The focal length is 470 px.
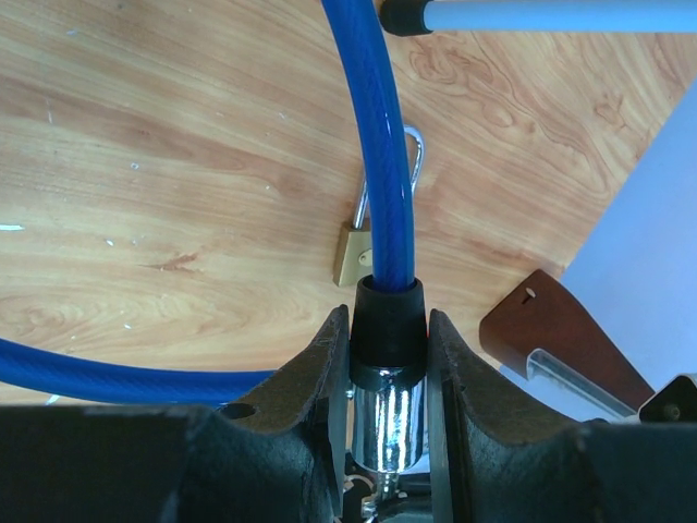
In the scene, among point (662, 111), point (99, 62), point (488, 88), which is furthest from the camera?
point (662, 111)

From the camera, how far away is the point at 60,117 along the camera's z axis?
0.195 meters

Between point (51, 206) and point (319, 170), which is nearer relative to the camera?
point (51, 206)

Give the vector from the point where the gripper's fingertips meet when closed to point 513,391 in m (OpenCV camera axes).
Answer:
(0.017, 0.005, -0.065)

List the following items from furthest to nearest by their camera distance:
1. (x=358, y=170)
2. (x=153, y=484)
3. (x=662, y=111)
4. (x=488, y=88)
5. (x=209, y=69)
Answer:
1. (x=662, y=111)
2. (x=488, y=88)
3. (x=358, y=170)
4. (x=209, y=69)
5. (x=153, y=484)

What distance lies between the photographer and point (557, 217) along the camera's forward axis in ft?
1.641

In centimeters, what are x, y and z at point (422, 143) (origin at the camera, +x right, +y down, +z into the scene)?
(4.9, -7.7, 30.6)

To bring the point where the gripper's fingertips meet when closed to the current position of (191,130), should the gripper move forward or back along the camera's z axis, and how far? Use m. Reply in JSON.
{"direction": "forward", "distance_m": 0.078}

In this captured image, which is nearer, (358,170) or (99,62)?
(99,62)

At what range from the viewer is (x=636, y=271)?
59.6 cm

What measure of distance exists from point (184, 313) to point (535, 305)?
386 mm

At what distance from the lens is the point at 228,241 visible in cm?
27.2

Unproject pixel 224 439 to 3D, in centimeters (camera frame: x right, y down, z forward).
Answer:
(-1.0, 1.5, 4.0)

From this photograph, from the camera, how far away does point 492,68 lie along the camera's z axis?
0.315 metres

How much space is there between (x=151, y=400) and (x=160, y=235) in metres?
0.120

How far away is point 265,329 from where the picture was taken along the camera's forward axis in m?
0.330

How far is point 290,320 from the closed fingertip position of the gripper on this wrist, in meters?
0.200

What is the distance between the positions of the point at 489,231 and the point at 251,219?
0.245m

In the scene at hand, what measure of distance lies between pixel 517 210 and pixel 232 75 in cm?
31.1

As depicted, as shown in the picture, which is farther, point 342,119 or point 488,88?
point 488,88

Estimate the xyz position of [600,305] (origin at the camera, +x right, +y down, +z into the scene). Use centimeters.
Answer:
(35.2, 6.2, 62.4)

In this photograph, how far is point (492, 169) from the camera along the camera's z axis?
0.381 meters

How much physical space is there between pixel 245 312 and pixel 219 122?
0.413 feet

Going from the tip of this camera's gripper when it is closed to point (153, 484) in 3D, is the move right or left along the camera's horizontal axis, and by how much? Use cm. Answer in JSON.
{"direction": "left", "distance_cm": 2.7}

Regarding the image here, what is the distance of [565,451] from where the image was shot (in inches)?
1.49

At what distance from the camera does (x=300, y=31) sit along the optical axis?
0.749 feet

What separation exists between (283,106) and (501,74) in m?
0.169
